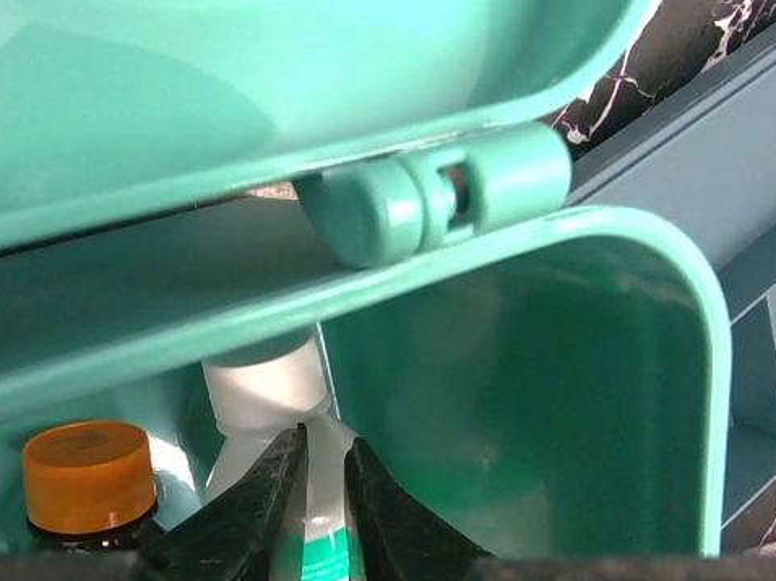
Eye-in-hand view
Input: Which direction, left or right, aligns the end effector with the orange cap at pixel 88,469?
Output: Left
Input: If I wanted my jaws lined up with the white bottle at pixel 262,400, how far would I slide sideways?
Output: 15 millimetres left
